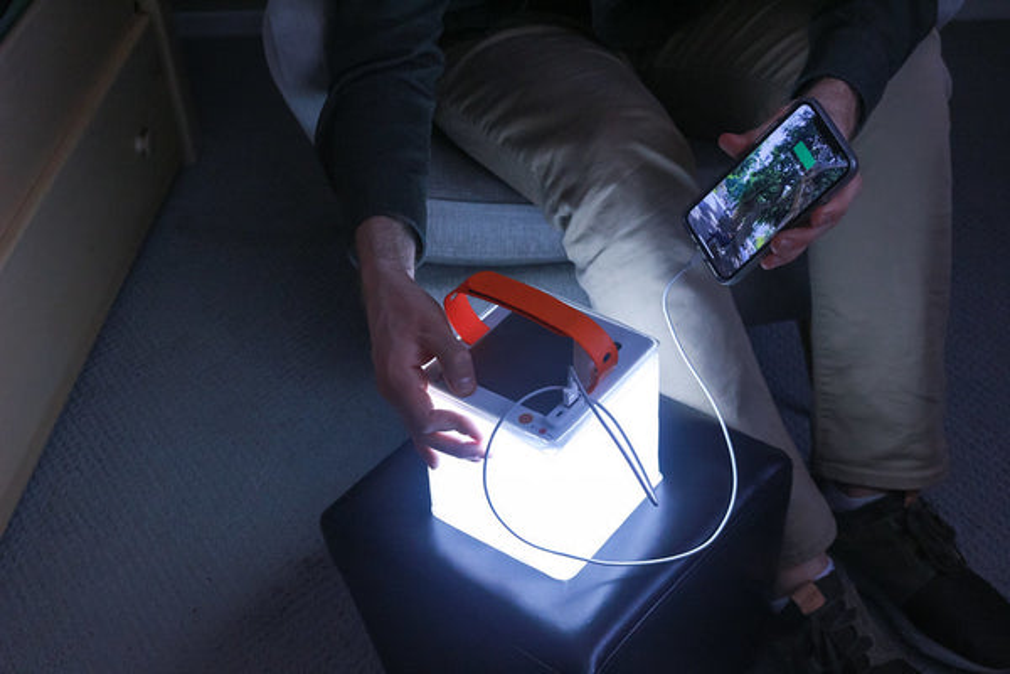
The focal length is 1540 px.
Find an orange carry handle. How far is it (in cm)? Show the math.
Pixel: (532, 312)
Endpoints: (453, 290), (616, 347)
Size in pixels = sqrt((616 - 453)^2 + (347 - 290)^2) = 173 px
Real size: about 11.9 cm
Distance = focal length * real size / size in pixels = 1540 * 11.9 / 173 = 105.9 cm
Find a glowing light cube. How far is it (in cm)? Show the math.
Pixel: (549, 445)
Endpoints: (515, 556), (593, 317)
Size in pixels = sqrt((593 - 515)^2 + (556 - 317)^2) = 251 px
Real size: about 17.8 cm
Distance = focal length * real size / size in pixels = 1540 * 17.8 / 251 = 109.2 cm
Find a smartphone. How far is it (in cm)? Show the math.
Pixel: (770, 191)
Endpoints: (704, 258), (834, 125)
Size in pixels = sqrt((834 - 704)^2 + (258 - 125)^2) = 186 px
Real size: about 14.8 cm
Distance = focal length * real size / size in pixels = 1540 * 14.8 / 186 = 122.5 cm
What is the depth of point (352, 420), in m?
1.704
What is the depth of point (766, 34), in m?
1.458
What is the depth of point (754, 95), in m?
1.465
